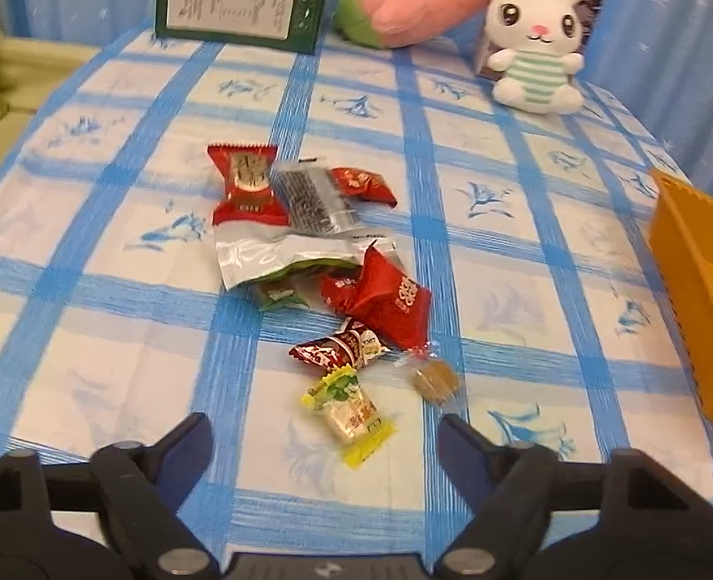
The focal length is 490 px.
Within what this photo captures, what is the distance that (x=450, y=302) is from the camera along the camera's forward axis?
0.320m

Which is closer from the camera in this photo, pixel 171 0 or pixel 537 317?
pixel 537 317

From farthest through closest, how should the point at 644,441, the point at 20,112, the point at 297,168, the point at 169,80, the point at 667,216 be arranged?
the point at 20,112
the point at 169,80
the point at 667,216
the point at 297,168
the point at 644,441

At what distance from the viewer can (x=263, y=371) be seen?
0.836ft

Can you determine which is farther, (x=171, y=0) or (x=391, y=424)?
(x=171, y=0)

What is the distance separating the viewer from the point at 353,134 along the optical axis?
16.99 inches

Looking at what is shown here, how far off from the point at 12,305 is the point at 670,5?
1026mm

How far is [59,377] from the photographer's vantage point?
22.0 centimetres

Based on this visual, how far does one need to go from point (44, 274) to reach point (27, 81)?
1.003 metres

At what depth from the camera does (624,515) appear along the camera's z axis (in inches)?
2.56

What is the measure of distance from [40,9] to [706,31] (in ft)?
4.925

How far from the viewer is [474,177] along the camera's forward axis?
432mm

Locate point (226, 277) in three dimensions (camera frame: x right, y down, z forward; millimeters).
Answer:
(-72, -7, 266)

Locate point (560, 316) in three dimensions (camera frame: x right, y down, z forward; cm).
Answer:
(14.9, 1.8, 33.6)

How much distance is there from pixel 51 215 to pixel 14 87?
3.232ft

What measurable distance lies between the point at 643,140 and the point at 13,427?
825 mm

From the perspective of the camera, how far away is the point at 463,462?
11.7 centimetres

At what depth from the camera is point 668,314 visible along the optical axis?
373 millimetres

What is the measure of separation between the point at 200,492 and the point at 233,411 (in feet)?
0.151

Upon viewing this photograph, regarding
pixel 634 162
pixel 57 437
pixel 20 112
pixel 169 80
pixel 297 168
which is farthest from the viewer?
pixel 20 112

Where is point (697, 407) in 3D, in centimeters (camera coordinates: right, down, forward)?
(26.8, 8.9, 30.5)

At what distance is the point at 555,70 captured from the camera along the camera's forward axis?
0.524 m

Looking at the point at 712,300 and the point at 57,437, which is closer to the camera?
the point at 57,437
